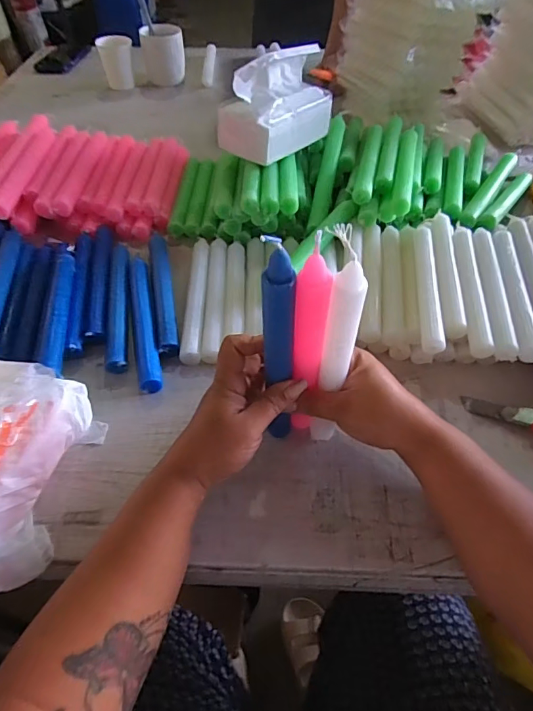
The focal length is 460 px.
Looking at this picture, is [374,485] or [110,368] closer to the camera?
[374,485]

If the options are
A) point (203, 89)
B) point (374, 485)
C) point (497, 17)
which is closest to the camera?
point (374, 485)

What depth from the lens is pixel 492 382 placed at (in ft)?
1.53

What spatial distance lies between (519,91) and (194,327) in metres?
0.71

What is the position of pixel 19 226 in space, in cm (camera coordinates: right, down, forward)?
(-31.6, -16.5, 58.7)

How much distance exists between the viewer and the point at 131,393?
1.497ft

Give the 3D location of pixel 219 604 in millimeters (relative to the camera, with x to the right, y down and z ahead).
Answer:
(-83, 443, 810)

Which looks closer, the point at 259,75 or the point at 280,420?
the point at 280,420

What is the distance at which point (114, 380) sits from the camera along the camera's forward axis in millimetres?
475

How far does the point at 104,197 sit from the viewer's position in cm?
62.7

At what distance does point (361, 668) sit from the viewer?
47.5 cm

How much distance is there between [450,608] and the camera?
1.655 ft

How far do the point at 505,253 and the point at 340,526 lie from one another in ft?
1.18

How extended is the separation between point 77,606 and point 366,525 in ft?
0.73

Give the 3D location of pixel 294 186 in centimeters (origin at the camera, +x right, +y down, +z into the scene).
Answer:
(3.5, -20.8, 56.8)

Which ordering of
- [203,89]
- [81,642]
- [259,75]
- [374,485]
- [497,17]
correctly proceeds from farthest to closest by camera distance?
1. [203,89]
2. [497,17]
3. [259,75]
4. [374,485]
5. [81,642]

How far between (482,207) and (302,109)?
271mm

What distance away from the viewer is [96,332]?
0.48m

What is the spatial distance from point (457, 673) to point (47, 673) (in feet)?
1.23

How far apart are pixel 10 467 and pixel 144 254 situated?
0.32m

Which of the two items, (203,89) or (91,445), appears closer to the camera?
(91,445)

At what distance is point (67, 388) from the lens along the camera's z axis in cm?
40.8

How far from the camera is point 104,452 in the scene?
420 millimetres
